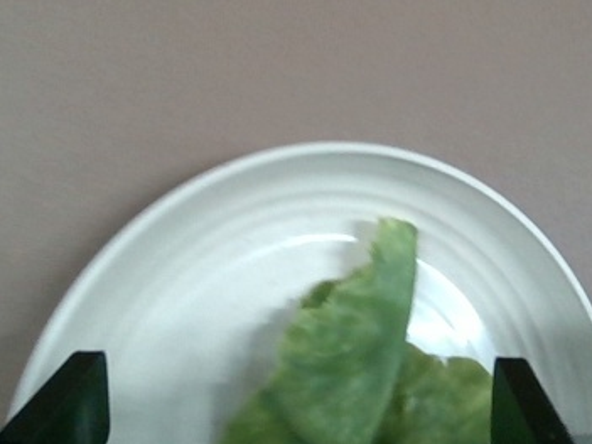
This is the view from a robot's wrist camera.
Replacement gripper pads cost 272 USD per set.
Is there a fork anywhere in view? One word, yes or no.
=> No
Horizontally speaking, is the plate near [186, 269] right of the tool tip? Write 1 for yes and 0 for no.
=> 0
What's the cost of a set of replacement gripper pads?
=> A set of replacement gripper pads costs 272 USD.
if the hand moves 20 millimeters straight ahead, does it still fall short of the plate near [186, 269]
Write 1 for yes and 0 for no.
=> 1
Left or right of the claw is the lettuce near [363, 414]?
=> right
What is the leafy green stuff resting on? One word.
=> Plate
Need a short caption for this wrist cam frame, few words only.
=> Green leaves on a white plate
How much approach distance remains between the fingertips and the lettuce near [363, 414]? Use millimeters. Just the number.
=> 31
